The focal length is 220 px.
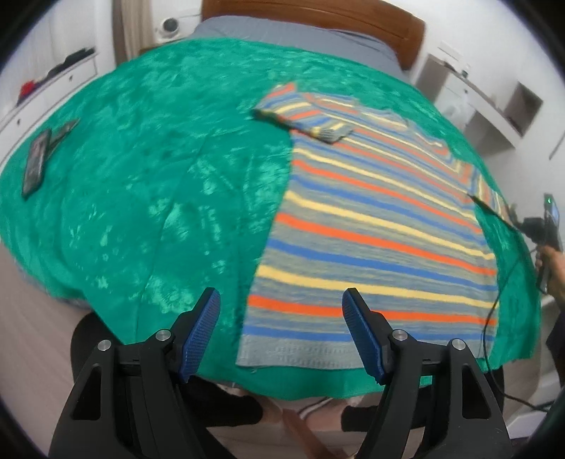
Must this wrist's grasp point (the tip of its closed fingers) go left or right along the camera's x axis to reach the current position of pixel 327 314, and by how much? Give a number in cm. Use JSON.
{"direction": "right", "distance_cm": 4.4}

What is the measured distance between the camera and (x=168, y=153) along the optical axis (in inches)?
10.13

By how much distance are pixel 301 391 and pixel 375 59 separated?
1.684 metres

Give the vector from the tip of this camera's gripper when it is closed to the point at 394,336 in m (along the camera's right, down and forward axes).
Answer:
(0.045, 0.005, -0.060)

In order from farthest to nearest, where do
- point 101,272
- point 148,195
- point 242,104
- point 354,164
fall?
point 242,104 → point 354,164 → point 148,195 → point 101,272

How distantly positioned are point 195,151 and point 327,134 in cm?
20.4

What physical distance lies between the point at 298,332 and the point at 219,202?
0.501 feet

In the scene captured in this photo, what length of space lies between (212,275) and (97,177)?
0.230 metres

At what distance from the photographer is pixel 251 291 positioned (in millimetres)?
191

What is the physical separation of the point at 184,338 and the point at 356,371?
0.177 metres

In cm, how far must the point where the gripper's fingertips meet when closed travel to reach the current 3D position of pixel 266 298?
6.5

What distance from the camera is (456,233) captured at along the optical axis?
261mm

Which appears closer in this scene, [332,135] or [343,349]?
[343,349]

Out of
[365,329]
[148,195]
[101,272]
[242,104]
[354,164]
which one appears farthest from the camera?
[242,104]

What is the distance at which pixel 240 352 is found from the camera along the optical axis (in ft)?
0.549

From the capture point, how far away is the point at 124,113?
308mm

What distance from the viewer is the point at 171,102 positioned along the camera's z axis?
0.337 meters

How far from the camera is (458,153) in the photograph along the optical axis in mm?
447

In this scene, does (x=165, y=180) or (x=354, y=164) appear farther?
(x=354, y=164)

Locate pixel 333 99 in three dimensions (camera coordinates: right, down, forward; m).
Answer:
(0.126, -0.322, 0.434)

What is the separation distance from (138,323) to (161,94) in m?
0.456

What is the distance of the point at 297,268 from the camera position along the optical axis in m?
0.206

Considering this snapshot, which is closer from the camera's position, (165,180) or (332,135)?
(165,180)

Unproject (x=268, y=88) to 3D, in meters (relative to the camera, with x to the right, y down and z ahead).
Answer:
(-0.027, -0.331, 0.412)

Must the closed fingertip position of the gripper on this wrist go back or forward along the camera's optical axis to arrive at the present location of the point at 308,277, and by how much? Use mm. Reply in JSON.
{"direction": "forward", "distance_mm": 74}

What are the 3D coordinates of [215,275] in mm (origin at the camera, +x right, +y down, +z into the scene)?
(-60, 37, 194)

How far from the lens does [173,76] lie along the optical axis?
41.9 centimetres
